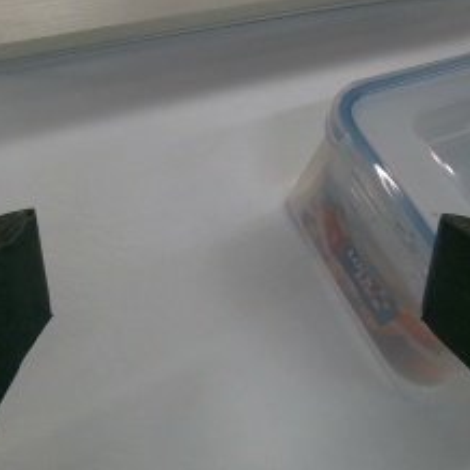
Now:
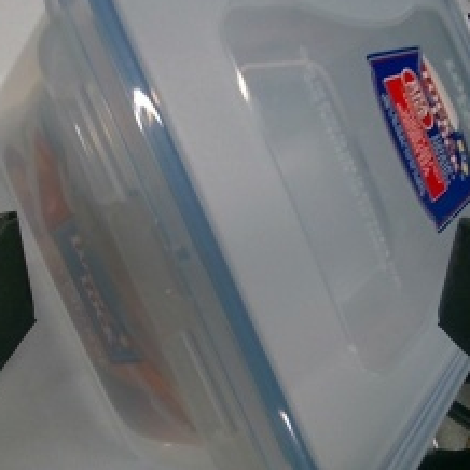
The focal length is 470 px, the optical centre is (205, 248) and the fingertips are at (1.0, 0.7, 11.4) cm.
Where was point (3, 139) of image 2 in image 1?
[300, 210]
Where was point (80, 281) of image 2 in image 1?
[355, 277]
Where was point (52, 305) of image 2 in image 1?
[335, 302]
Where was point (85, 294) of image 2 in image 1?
[358, 284]
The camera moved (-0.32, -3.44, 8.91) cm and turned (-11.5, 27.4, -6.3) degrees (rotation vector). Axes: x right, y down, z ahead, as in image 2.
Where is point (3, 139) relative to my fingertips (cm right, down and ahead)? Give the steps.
Same point in image 1: (300, 210)
Lens distortion: small
Without the rotation = (300, 210) rotated by (11.5, -27.4, 6.3) degrees = (79, 107)
Parallax in x = 79 - 3 = 76 px
Pixels from centre = 79 - 205 = -126 px
Depth = (focal length * move right - pixels from centre * move ahead) / parallax = (470 * (-0.32) - (-126) * 8.91) / 76 = (-150.4 - (-1122.66)) / 76 = 972.26 / 76 = 12.8 cm
Right of the camera = (x - centre x) * depth / focal length = (3 - 205) * 12.8 / 470 = -5.5 cm
Down from the camera = (y - centre y) * depth / focal length = (139 - 248) * 12.8 / 470 = -3.0 cm
From the fingertips = (right, down, depth) - fingertips = (-5.5, -3.0, 12.8) - (1.0, 0.7, 11.4) = (-6.5, -3.7, 1.4) cm
Between the fingers? no
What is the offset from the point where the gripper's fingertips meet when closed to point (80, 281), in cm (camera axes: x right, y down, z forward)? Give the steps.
Same point in image 1: (355, 277)
Lens distortion: small
Without the rotation = (355, 277) rotated by (11.5, -27.4, 6.3) degrees = (126, 185)
Parallax in y = 185 - 281 = -96 px
Pixels from centre = 185 - 248 = -63 px
Depth = (focal length * move down - pixels from centre * move ahead) / parallax = (470 * (-3.44) - (-63) * 8.91) / (-96) = (-1616.8 - (-561.33)) / (-96) = -1055.47 / (-96) = 11.0 cm
Right of the camera = (x - centre x) * depth / focal length = (80 - 205) * 11.0 / 470 = -2.9 cm
Down from the camera = (y - centre y) * depth / focal length = (281 - 248) * 11.0 / 470 = 0.8 cm
From the fingertips = (right, down, depth) - fingertips = (-2.9, 0.8, 11.0) - (1.0, 0.7, 11.4) = (-3.9, 0.1, -0.4) cm
Between the fingers? maybe
